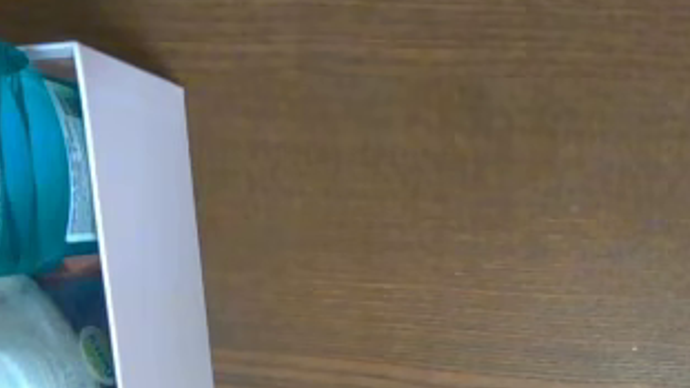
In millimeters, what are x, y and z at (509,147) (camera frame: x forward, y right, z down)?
(337, 78, -22)

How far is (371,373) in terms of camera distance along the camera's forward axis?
0.347 m

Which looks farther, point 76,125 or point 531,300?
point 531,300

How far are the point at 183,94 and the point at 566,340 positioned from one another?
8.55 inches

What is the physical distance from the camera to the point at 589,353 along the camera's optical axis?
328 mm

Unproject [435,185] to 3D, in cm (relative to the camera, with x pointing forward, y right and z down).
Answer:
(34.3, 4.4, -0.4)

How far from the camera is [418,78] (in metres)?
0.346

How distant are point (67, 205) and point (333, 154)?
0.431 feet

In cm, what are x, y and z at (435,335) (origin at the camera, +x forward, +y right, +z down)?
(34.1, 4.4, 6.9)

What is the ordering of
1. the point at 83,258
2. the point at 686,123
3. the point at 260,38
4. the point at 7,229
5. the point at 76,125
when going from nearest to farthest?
the point at 7,229, the point at 76,125, the point at 83,258, the point at 686,123, the point at 260,38

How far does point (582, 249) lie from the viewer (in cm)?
33.0

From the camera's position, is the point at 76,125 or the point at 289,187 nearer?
the point at 76,125

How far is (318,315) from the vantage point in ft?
1.156

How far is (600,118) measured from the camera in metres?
0.330

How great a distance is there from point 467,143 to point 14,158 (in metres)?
0.189

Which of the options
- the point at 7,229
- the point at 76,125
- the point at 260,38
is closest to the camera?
the point at 7,229

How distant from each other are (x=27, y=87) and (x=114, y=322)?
0.275ft

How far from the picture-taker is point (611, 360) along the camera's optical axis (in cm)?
32.6

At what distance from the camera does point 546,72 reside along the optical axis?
1.098ft

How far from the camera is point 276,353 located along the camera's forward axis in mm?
356

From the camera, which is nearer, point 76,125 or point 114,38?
point 76,125

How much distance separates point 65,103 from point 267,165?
115 mm

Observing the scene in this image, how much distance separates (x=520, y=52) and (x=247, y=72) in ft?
0.427
